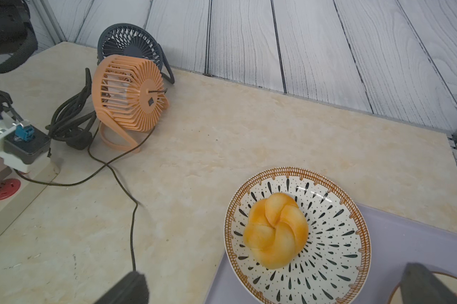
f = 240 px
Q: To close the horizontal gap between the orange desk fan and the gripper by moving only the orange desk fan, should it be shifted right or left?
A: right
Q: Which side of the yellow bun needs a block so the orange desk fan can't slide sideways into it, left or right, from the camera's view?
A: left
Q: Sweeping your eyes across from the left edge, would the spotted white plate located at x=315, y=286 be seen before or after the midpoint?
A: after
